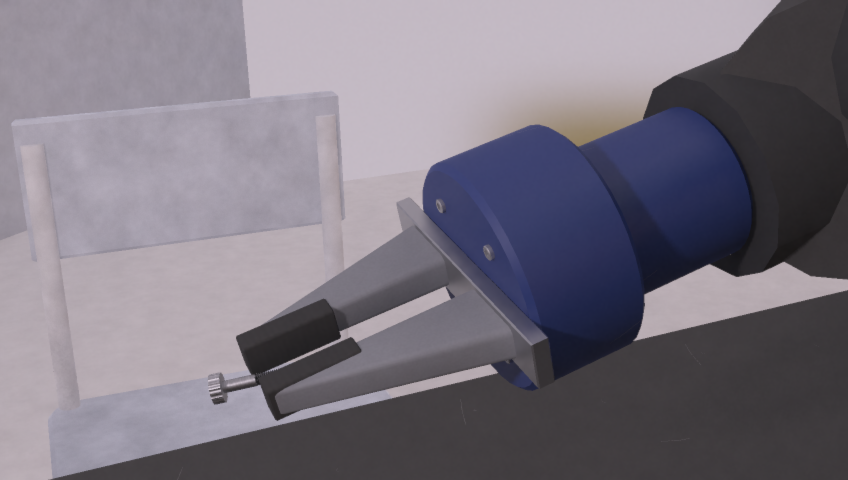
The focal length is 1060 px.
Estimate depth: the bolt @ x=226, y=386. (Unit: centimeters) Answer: 32.7
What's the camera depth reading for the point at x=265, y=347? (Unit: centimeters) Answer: 33.6
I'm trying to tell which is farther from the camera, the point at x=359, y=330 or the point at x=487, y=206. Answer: point at x=359, y=330
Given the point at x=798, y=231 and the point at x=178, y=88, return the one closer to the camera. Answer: point at x=798, y=231
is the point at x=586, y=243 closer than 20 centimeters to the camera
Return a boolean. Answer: false
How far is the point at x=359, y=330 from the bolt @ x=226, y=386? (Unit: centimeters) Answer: 256.2
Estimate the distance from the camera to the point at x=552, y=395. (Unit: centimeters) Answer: 69.2
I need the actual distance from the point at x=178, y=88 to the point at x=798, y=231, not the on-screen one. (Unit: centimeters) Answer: 456.4
